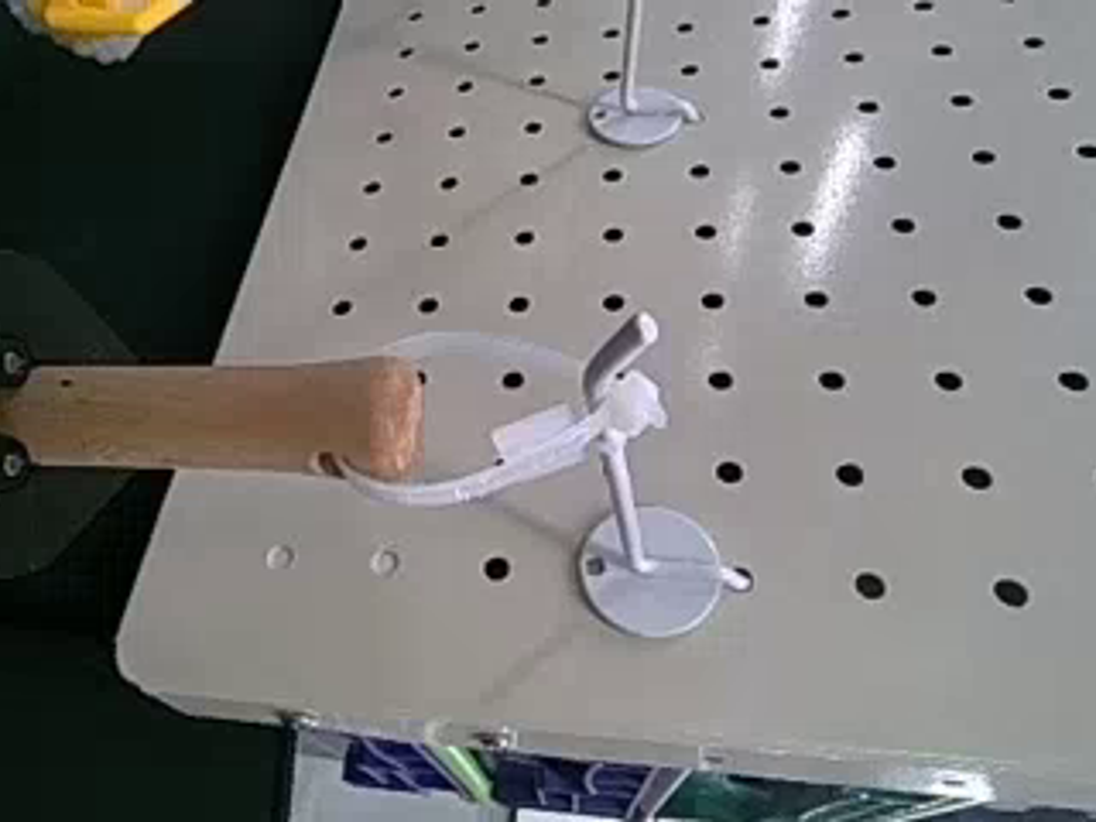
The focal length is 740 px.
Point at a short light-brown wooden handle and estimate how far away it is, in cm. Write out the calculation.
Position in the image: (227, 416)
Edges: (157, 368), (157, 467)
Apparent size = 467 - 368 = 99 px
True size: about 1.5 cm
Distance = focal length * true size / apparent size = 740 * 1.5 / 99 = 11.2 cm
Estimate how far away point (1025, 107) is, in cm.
24.3
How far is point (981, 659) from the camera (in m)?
0.158
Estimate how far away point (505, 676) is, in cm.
17.2
